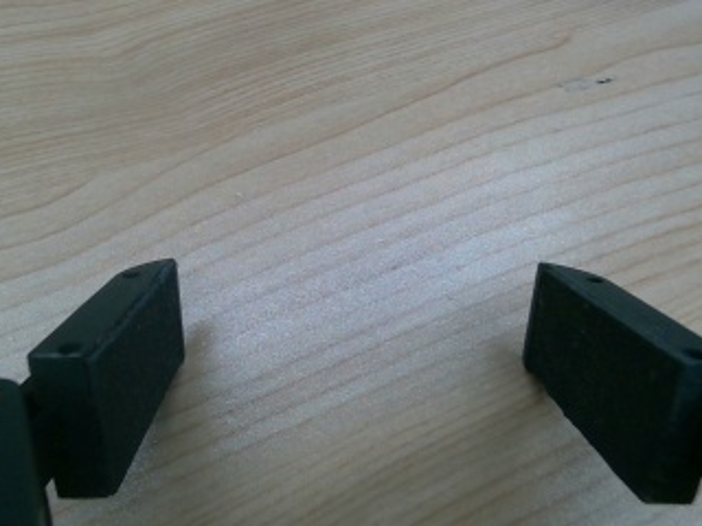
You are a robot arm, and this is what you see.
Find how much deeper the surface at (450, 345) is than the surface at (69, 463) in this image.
approximately 5.2 centimetres
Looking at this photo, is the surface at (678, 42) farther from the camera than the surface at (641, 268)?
yes
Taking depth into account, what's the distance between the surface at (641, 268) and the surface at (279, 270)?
approximately 9.2 centimetres
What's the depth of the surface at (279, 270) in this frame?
approximately 11.7 centimetres
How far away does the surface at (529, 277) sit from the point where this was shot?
approximately 12.3 centimetres
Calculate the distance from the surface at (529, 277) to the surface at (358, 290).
approximately 4.3 centimetres
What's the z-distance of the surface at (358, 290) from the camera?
approximately 11.7 centimetres
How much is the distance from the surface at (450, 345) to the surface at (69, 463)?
approximately 8.1 centimetres
